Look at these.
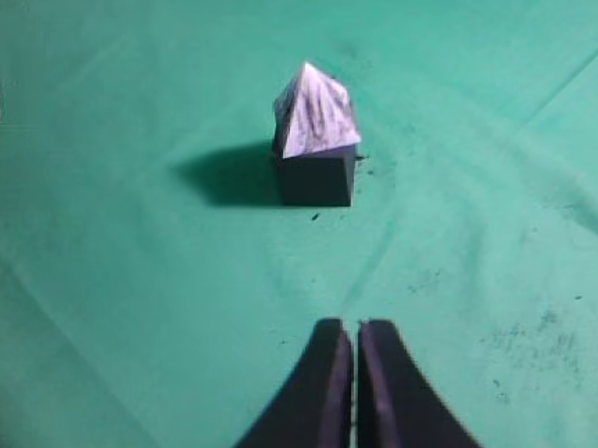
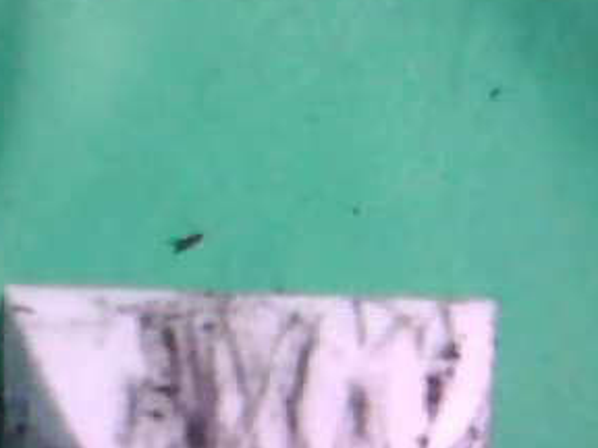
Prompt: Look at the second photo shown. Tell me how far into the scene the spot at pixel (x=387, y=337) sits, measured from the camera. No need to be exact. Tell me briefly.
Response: 11 cm from the camera.

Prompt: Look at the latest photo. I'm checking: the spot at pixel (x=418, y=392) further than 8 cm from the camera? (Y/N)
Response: Y

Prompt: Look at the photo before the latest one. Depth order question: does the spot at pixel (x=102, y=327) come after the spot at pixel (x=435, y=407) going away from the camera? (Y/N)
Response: Y

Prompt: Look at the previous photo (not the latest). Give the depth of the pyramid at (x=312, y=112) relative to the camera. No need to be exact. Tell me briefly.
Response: I'd estimate 50 cm.

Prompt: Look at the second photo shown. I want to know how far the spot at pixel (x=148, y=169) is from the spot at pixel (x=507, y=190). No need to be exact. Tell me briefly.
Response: Looks like 4 cm.

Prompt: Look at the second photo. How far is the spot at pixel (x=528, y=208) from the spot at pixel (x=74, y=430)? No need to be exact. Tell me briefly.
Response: Just about 6 cm.

